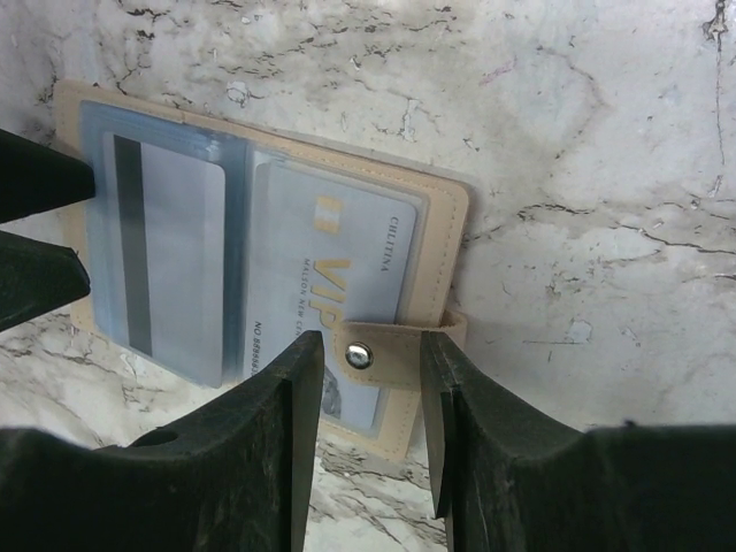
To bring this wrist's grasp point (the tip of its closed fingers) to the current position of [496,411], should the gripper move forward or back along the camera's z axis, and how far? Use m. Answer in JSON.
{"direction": "back", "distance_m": 0.066}

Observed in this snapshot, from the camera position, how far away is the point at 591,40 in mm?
118

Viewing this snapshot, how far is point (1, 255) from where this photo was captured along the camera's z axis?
12.5 cm

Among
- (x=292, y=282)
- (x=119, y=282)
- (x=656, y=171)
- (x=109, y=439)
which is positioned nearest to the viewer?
(x=656, y=171)

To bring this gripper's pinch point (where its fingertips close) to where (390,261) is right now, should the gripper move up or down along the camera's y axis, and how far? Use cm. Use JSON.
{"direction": "up", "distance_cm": 2.4}

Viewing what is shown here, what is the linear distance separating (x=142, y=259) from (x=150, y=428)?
102 mm

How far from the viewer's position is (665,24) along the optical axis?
0.366ft

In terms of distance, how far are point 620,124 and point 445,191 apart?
4.9 cm

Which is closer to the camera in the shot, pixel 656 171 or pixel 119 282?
pixel 656 171

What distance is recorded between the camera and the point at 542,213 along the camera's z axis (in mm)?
137

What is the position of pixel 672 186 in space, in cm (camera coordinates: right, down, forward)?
(7.8, -2.3, 12.2)

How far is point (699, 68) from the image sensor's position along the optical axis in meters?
0.11

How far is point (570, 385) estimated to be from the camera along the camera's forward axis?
0.498ft

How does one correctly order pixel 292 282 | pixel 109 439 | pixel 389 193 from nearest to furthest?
pixel 389 193
pixel 292 282
pixel 109 439

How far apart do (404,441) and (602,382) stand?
72 mm

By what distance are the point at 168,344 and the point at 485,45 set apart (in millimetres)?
154

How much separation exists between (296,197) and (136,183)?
61 mm

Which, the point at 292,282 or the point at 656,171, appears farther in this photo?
the point at 292,282

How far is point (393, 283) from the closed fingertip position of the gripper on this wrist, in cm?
2.0

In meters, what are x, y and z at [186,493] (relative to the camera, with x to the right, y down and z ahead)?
(-0.019, 0.023, 0.052)

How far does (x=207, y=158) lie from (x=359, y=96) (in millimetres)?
55

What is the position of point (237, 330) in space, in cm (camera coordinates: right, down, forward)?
(-4.9, 2.1, 19.0)

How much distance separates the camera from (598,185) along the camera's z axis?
0.423 feet

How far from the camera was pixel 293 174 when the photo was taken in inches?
6.30

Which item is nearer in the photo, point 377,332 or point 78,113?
point 377,332

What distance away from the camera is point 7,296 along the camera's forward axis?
0.13 meters

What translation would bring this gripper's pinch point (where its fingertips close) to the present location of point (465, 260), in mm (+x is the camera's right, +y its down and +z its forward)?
(28, -24, 2)
